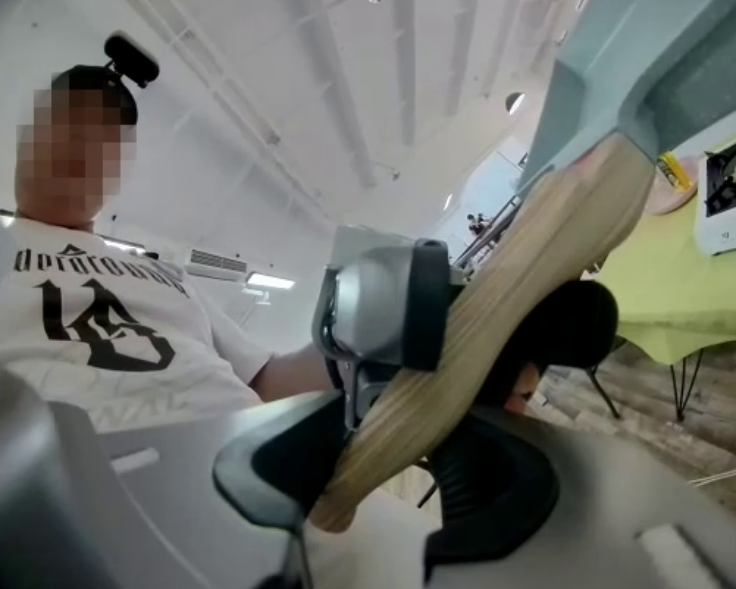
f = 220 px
> distance from camera to the surface at (219, 240)? Write numbers in words.
two hundred seventy-seven centimetres
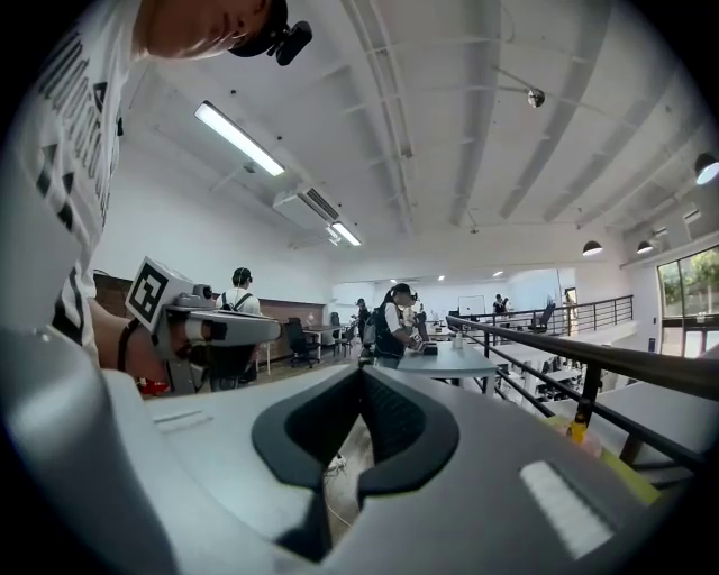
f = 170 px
> distance from camera to the surface at (214, 230)? Write numbers in words.
two hundred thirty-nine centimetres
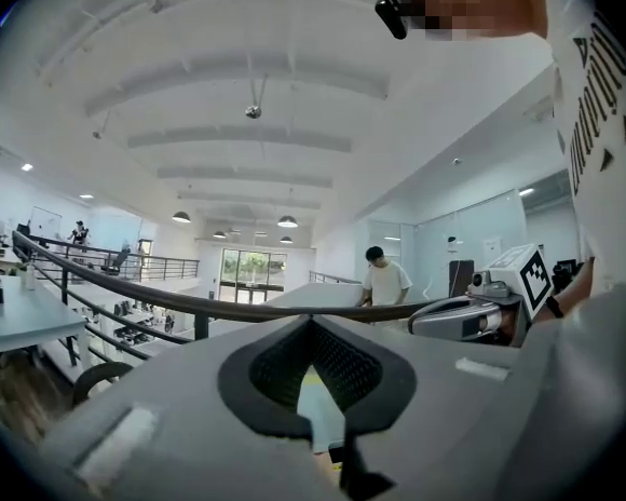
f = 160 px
> distance from camera to the surface at (326, 81)? Write numbers in words.
one hundred fifty-four centimetres
